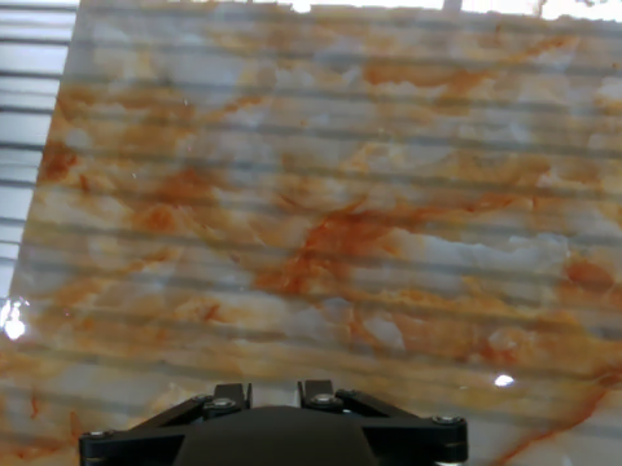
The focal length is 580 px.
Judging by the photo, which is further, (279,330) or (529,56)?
(529,56)

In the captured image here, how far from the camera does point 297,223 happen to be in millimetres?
557

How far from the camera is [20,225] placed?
22.83 inches

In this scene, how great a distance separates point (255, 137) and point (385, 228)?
0.519 feet

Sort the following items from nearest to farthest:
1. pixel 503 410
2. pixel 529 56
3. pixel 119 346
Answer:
1. pixel 503 410
2. pixel 119 346
3. pixel 529 56

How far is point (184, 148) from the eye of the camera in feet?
1.928

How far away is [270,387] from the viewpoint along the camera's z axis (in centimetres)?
52.0

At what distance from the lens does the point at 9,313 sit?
55.6 cm

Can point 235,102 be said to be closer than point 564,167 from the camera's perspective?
No

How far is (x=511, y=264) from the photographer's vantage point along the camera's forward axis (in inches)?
20.95

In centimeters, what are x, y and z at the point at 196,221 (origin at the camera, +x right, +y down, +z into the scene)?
(-11.2, -1.1, 56.6)

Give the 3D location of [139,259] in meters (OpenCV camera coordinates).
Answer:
(-0.167, 0.026, 0.561)

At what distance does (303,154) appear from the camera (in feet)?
1.888

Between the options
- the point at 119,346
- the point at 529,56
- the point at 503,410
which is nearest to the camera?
the point at 503,410

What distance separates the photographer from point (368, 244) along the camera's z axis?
547 mm

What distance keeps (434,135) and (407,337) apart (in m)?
0.194

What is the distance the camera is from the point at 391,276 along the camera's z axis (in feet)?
1.763

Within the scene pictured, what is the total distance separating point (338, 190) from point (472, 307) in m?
0.161

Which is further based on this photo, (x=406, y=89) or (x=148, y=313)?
(x=406, y=89)

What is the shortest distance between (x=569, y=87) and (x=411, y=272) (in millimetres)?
233

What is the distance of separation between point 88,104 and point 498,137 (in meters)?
0.415

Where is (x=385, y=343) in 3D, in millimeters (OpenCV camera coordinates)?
(66, 98, 522)

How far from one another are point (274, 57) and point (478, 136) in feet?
0.722
